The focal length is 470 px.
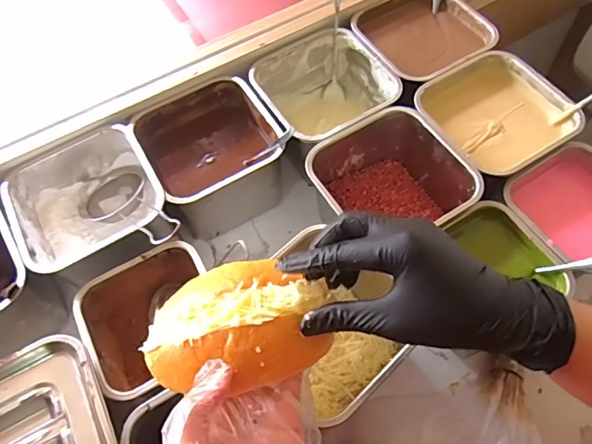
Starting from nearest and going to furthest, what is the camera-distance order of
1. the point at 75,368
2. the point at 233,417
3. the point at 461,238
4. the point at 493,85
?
the point at 233,417, the point at 75,368, the point at 461,238, the point at 493,85

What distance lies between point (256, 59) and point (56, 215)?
277mm

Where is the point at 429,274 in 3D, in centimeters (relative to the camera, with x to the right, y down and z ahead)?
(7.6, 3.0, 26.5)

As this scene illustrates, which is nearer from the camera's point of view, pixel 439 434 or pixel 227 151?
pixel 439 434

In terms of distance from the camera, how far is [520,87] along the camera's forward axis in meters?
0.52

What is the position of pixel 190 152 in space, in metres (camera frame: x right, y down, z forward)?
(-0.117, -0.078, 0.522)

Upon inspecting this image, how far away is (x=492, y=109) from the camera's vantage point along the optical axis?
50.6 cm

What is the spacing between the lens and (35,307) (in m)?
0.45

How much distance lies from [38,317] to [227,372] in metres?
0.27

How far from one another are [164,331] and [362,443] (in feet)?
0.72

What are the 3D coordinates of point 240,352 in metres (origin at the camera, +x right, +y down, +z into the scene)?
(-0.034, 0.082, 0.294)

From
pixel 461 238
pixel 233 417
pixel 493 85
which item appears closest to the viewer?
pixel 233 417

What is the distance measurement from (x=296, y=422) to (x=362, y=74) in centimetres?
40.6

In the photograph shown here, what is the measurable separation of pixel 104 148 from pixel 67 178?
52 mm

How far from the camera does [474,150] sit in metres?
0.48

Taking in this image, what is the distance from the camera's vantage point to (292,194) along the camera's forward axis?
575 millimetres

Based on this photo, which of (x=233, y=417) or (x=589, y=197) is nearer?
(x=233, y=417)

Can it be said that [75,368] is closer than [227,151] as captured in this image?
Yes

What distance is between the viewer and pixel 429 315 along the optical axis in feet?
0.87

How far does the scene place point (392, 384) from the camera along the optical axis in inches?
17.94

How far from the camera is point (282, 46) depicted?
54.0 cm

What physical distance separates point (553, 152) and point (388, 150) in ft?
0.56

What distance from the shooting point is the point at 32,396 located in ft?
1.25
